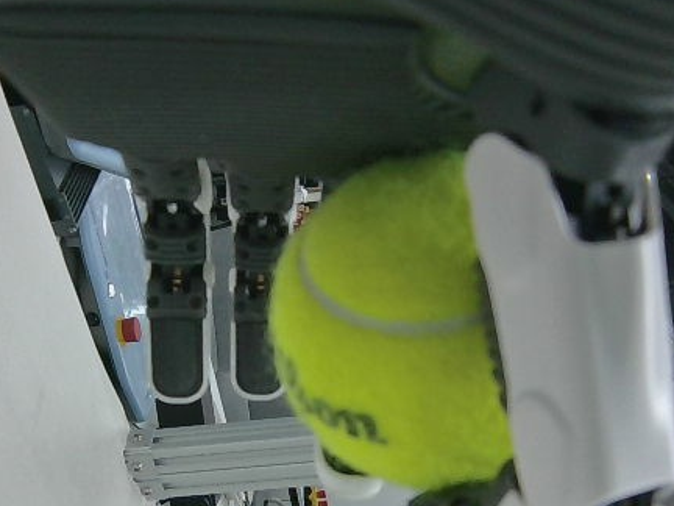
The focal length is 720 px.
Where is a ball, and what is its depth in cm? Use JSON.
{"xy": [398, 319], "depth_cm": 9.9}
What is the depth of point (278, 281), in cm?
11.2
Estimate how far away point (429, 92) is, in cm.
8.3
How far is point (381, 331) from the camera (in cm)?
10.0
